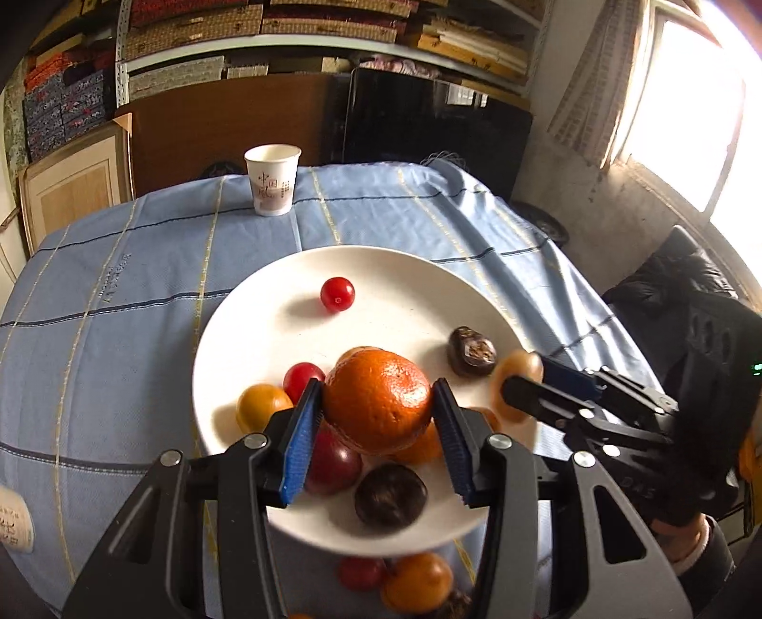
Q1. From this photo, how wide is the red cherry tomato seen at [337, 294]? Use a full sentence.
A1. The real width of the red cherry tomato seen at [337, 294] is roughly 3.0 cm.

Q2. Is the red cherry tomato seen at [337, 294] nearer to the camera than the paper cup seen at [273, 179], or the other way round? Use a full sentence.
A2. In the comparison between the paper cup seen at [273, 179] and the red cherry tomato seen at [337, 294], the closer to the camera is the red cherry tomato.

Q3. Depth of the white plate seen at [286, 314] from the viewer? Use a full sentence.
A3. The z-distance from the camera to the white plate seen at [286, 314] is 24.0 cm.

Q4. Not the pixel distance, the real one: how far is the orange mandarin seen at [377, 400] from the paper cup seen at [273, 179]? Use a full sentence.
A4. The direct distance between the orange mandarin seen at [377, 400] and the paper cup seen at [273, 179] works out to 31.7 cm.

